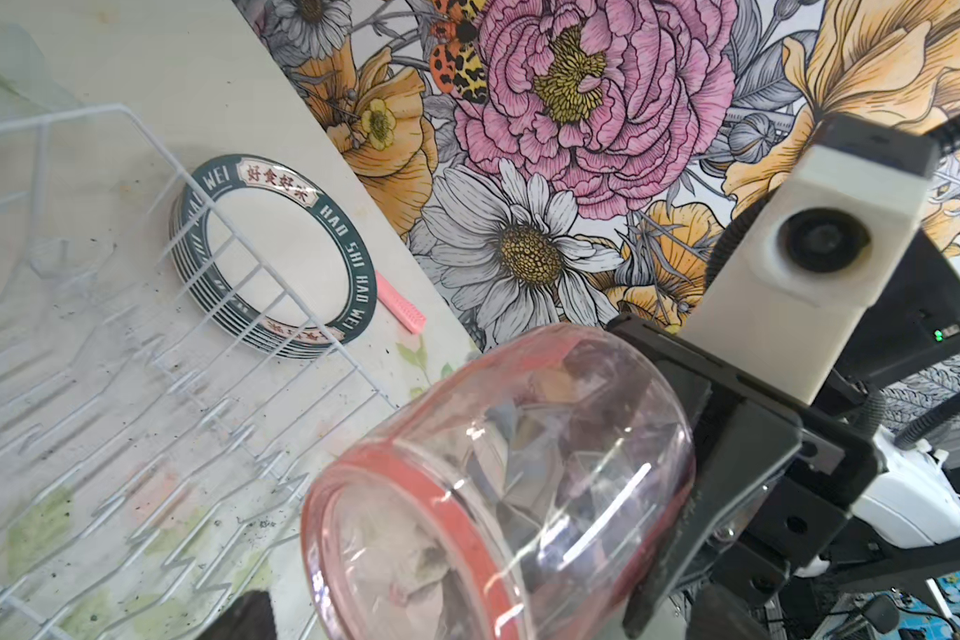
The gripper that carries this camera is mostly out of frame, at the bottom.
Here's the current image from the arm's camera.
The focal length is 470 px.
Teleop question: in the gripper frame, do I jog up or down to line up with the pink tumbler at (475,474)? You'd move up.
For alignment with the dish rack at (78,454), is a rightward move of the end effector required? Nope.
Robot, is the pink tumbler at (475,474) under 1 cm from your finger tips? Nope.
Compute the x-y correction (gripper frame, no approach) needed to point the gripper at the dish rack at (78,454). It's 266 mm to the left and 111 mm down in the gripper's frame.
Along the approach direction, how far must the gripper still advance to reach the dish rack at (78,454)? Estimated 193 mm.
